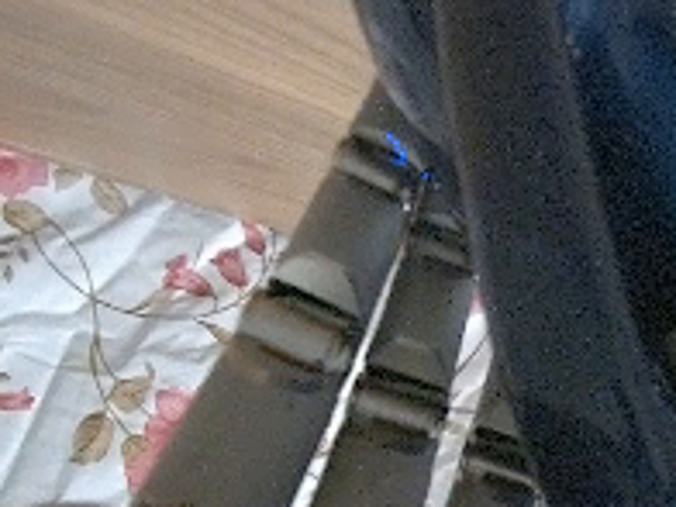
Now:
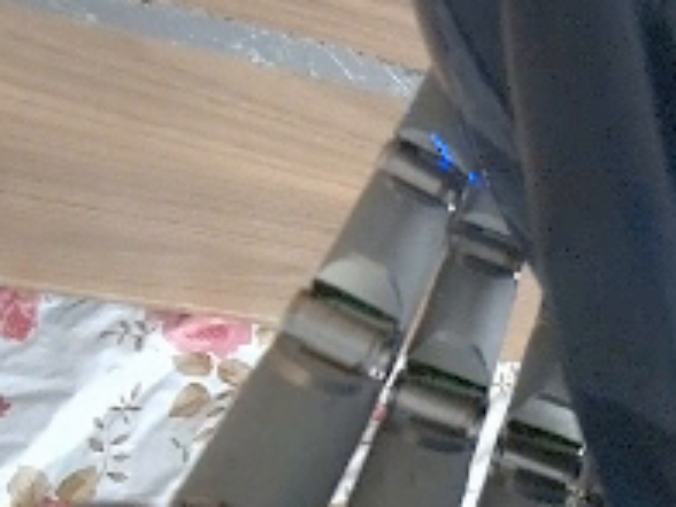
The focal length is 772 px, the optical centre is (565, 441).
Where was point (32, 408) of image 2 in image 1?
out of view
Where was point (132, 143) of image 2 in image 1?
out of view
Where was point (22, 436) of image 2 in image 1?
out of view
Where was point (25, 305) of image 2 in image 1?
out of view
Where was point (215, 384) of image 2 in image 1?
out of view
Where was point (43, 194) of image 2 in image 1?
out of view
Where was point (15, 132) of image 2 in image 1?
out of view
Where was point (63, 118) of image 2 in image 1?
out of view
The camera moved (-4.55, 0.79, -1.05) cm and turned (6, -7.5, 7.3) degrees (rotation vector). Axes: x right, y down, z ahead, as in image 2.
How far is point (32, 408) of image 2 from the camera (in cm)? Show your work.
In image 1: out of view, so can't triangulate
Estimated depth ≈ 44.9 cm
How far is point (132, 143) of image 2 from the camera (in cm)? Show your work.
In image 1: out of view, so can't triangulate
Estimated depth ≈ 32.9 cm
